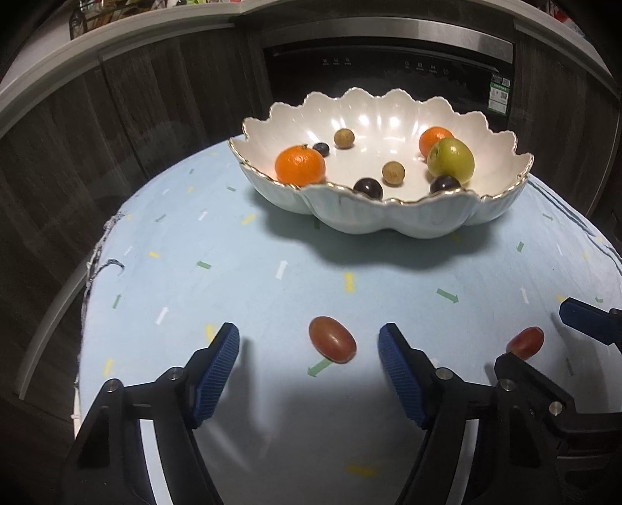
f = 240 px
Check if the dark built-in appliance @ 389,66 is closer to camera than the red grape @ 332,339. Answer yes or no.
no
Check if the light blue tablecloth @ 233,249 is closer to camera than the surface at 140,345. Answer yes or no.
no
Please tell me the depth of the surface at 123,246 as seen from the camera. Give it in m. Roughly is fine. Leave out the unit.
0.21
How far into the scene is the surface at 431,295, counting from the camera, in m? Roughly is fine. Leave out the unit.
0.14
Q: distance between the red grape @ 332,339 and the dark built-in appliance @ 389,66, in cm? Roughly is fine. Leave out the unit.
54
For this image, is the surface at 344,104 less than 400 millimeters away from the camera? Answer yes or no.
yes
